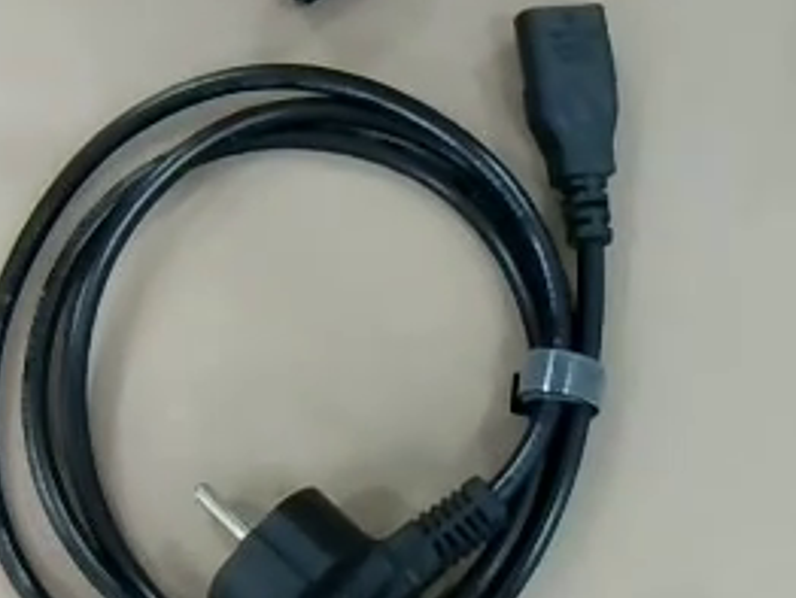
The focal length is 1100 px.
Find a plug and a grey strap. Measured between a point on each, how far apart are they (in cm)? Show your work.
Plug: pixel (572, 101), depth: about 26.1 cm
Grey strap: pixel (572, 377), depth: about 25.5 cm
Gap across the image: about 6.8 cm
Depth gap = 26.1 - 25.5 = 0.6 cm
Total distance = sqrt(gap across the image^2 + depth gap^2) = sqrt(6.8^2 + 0.6^2) = 6.8 cm
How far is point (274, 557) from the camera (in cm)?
23.6
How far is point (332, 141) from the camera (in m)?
0.265
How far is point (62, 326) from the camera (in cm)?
25.6
